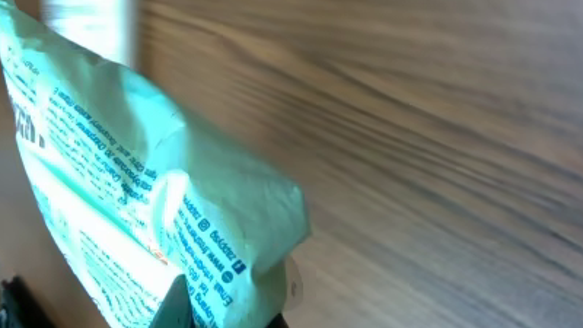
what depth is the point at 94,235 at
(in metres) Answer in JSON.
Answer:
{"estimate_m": 0.115}
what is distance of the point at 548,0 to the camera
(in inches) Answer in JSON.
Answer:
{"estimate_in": 6.9}
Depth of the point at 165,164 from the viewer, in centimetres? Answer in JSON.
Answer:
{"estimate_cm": 9.5}
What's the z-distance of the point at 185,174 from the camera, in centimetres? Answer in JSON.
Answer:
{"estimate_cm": 8.9}
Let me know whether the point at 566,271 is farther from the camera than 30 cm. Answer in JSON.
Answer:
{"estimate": false}
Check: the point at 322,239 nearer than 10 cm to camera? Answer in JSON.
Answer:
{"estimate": false}
